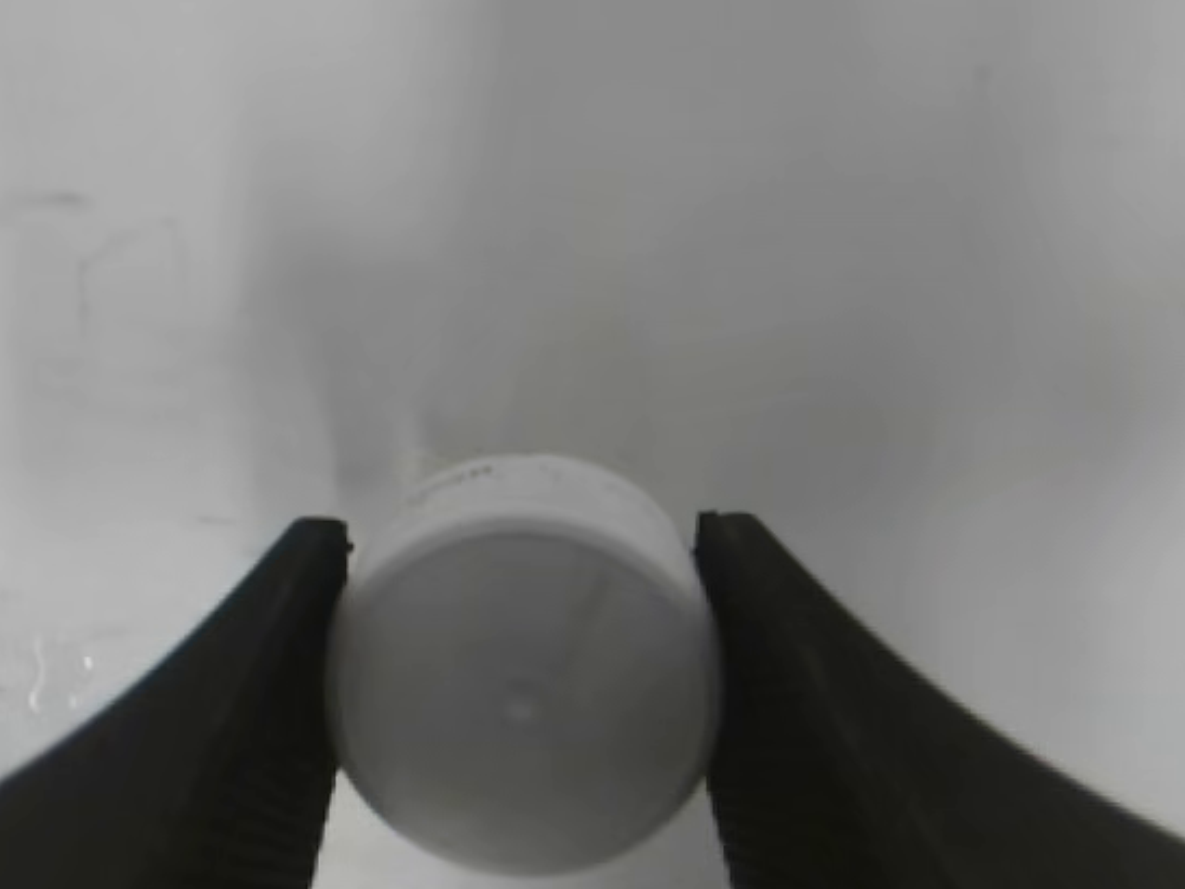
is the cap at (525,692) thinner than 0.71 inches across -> No.
